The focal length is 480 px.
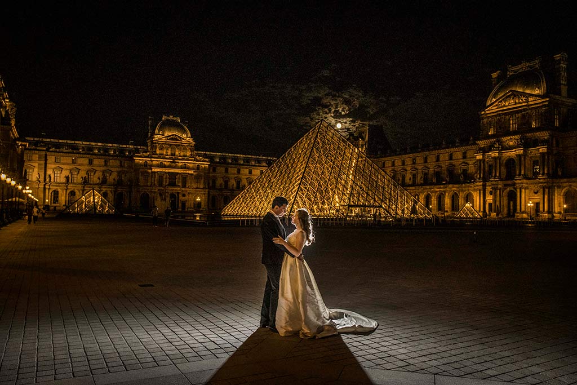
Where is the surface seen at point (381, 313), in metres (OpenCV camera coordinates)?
(1.11, 1.44, 5.77)

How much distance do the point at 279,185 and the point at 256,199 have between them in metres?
2.31

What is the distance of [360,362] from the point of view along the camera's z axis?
12.9 feet

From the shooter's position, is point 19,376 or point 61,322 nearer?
point 19,376

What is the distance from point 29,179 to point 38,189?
5.37 feet

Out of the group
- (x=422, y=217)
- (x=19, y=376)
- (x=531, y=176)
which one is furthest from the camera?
(x=531, y=176)

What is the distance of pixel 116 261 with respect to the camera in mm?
10531

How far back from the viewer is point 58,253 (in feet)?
39.5

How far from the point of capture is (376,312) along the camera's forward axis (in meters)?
5.80

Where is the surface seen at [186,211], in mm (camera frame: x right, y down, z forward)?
(-14787, 2785, 70312)

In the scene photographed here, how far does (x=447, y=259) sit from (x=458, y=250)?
271 centimetres

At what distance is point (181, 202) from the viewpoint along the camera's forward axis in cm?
7162

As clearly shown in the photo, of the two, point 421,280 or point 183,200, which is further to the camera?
point 183,200

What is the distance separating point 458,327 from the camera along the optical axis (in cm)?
509

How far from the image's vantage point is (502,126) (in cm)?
5062

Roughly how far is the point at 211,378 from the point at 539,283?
6.56 meters

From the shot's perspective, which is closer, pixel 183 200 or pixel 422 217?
pixel 422 217

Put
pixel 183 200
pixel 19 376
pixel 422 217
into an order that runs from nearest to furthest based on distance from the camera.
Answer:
pixel 19 376 < pixel 422 217 < pixel 183 200

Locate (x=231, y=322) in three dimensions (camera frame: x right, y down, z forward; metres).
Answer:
(-0.62, 1.41, 5.27)

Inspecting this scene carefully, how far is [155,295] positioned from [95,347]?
248cm

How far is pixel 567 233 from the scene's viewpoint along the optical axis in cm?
2600

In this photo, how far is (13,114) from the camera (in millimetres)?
44531

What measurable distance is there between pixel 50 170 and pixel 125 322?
6656 centimetres
